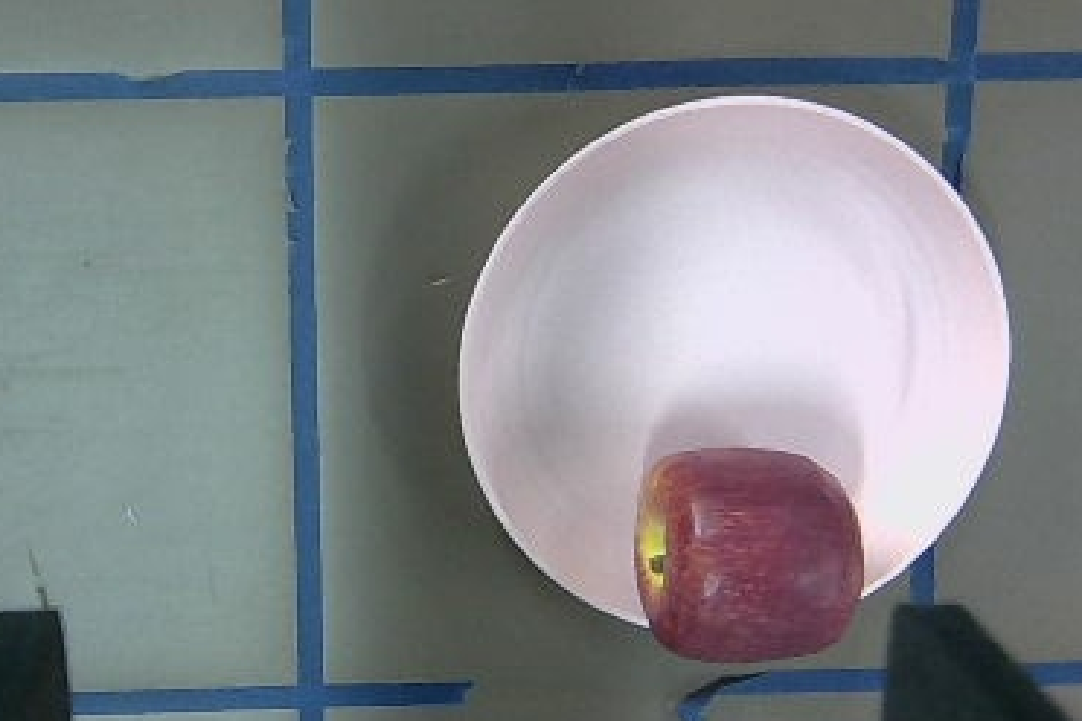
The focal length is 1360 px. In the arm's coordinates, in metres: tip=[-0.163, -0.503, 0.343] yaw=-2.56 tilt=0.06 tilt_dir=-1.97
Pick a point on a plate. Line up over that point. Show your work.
Plate: at (748, 271)
Where the gripper would land: (384, 258)
Error right in the picture ~ 0.131 m
Error up in the picture ~ -0.007 m
Picture right, in the arm's axes = (cos(yaw), sin(yaw)) = (cos(-2.56), sin(-2.56)) = (-0.836, -0.549)
Picture up, in the arm's axes = (-sin(yaw), cos(yaw)) = (0.549, -0.836)
Move = error right * picture right + error up * picture up = 0.131 * (-0.836, -0.549) + (-0.007) * (0.549, -0.836) = (-0.113, -0.066) m
Target = tip + move = (-0.163, -0.503) + (-0.113, -0.066) = (-0.276, -0.569) m
Length of the move = sqrt((-0.113)**2 + (-0.066)**2) = 0.131 m
Lined up before the move (within 0.02 m)? 0.131 >= 0.02, so no
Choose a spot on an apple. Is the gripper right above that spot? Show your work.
Apple: at (748, 536)
Where the gripper would land: (384, 258)
Error right in the picture ~ 0.114 m
Error up in the picture ~ -0.083 m
Picture right, in the arm's axes = (cos(yaw), sin(yaw)) = (cos(-2.56), sin(-2.56)) = (-0.836, -0.549)
Picture up, in the arm's axes = (-sin(yaw), cos(yaw)) = (0.549, -0.836)
Move = error right * picture right + error up * picture up = 0.114 * (-0.836, -0.549) + (-0.083) * (0.549, -0.836) = (-0.141, 0.007) m
Target = tip + move = (-0.163, -0.503) + (-0.141, 0.007) = (-0.304, -0.496) m
Length of the move = sqrt((-0.141)**2 + 0.007**2) = 0.141 m
Lined up (within 0.02 m)? 0.141 >= 0.02, so no
